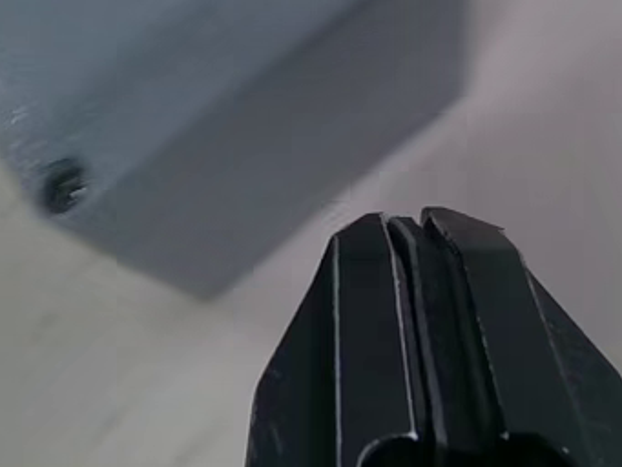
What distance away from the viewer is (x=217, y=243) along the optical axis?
0.13 m

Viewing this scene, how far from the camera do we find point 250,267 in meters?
0.15

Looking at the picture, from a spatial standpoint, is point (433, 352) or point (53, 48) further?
point (53, 48)

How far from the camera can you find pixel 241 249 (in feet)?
0.46

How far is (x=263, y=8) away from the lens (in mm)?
101

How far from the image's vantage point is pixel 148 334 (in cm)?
15.1

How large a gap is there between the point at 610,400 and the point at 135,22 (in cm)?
8.1

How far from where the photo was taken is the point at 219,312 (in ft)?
0.49

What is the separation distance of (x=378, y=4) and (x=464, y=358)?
0.06m

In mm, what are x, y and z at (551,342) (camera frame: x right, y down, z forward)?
(22, 10, 65)

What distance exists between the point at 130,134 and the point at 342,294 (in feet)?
0.15

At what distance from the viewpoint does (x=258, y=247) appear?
146 millimetres

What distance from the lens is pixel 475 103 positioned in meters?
0.15

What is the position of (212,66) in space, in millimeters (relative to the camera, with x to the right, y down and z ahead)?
(-14, -24, 100)

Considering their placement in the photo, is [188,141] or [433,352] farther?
[188,141]

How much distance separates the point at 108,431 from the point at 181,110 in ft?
0.26

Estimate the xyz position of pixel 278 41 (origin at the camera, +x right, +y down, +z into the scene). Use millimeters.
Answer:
(-5, -27, 99)

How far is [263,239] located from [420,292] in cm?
7.5

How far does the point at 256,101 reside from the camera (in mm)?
104

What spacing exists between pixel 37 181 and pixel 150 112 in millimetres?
18
